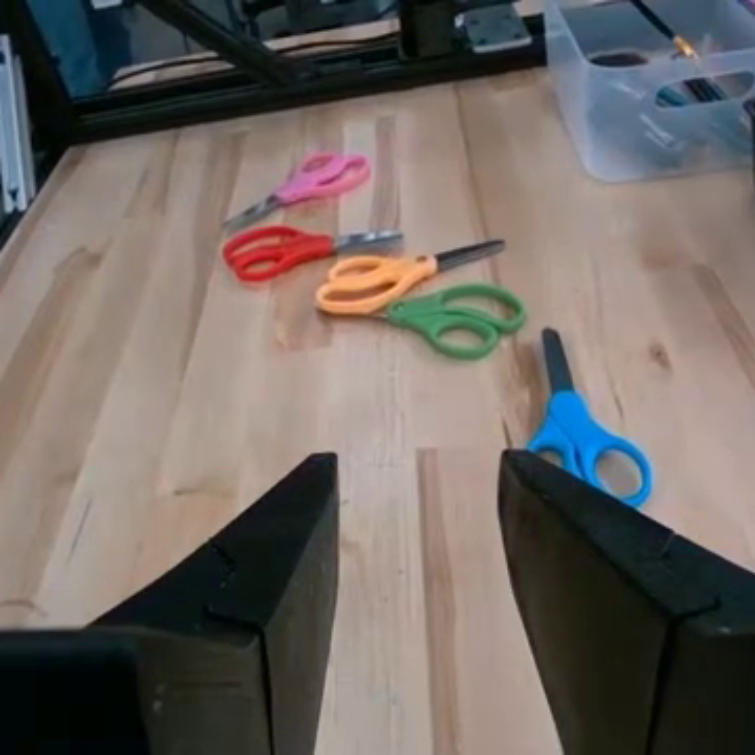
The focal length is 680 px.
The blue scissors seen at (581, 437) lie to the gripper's right.
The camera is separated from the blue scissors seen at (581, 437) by 31.6 cm.
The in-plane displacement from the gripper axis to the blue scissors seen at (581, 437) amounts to 8.7 cm right and 8.3 cm down.
